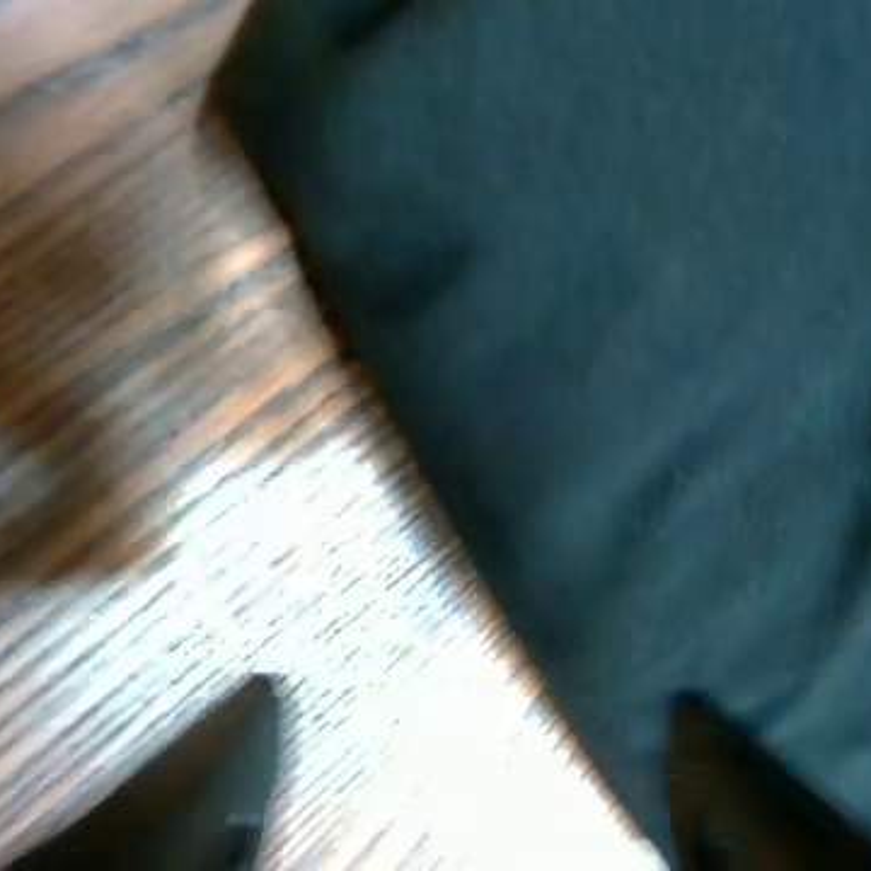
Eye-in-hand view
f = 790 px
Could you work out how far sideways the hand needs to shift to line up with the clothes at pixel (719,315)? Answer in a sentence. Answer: The left-right offset of the clothes at pixel (719,315) with respect to the end effector is 0.044 meters to the right.
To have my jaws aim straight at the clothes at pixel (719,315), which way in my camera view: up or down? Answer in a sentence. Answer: In the camera picture, the jaws need to travel toward the clothes at pixel (719,315) by going up.
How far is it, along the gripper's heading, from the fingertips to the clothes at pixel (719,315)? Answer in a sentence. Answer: Along the gripper's pointing direction, the clothes at pixel (719,315) lie ahead of the fingertips by 0.067 meters.
